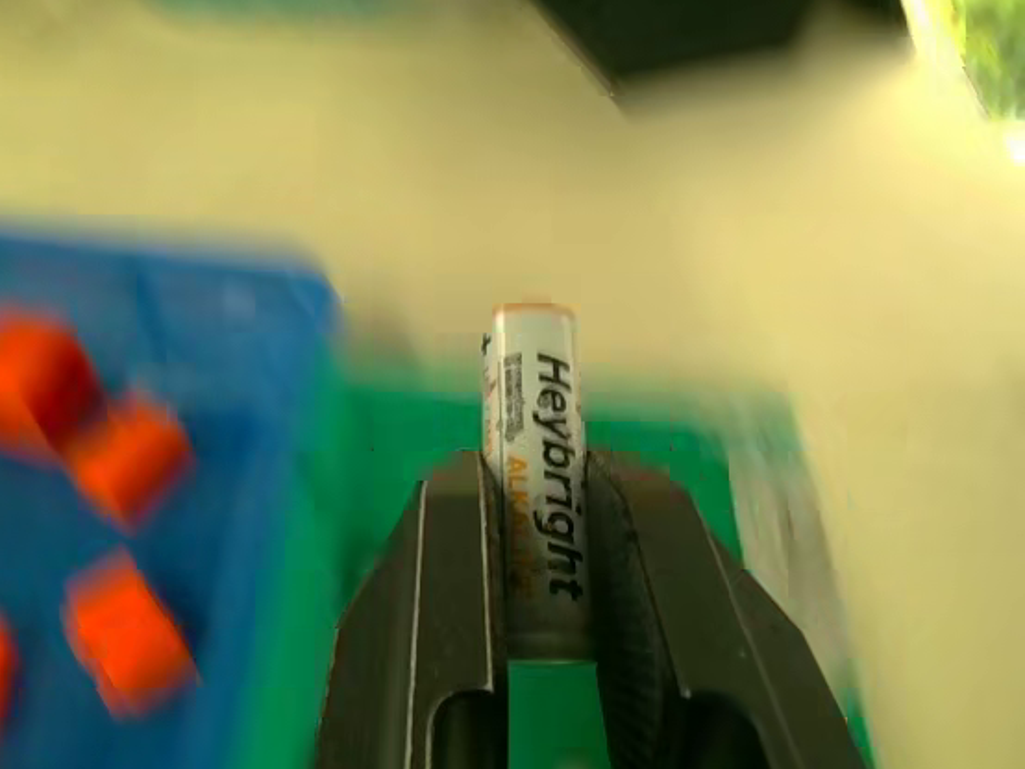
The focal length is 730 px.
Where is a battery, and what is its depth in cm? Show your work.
Location: (537, 464)
Opposite edges: (499, 482), (584, 480)
Apparent span = √((584 − 499)² + (482 − 480)²) = 85 px
Actual span ≈ 1.0 cm
Distance from the camera = focal length × actual span / apparent span = 730 × 1.0 / 85 = 8.6 cm
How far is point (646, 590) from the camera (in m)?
0.064
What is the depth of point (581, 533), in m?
0.083
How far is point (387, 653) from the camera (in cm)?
6.1
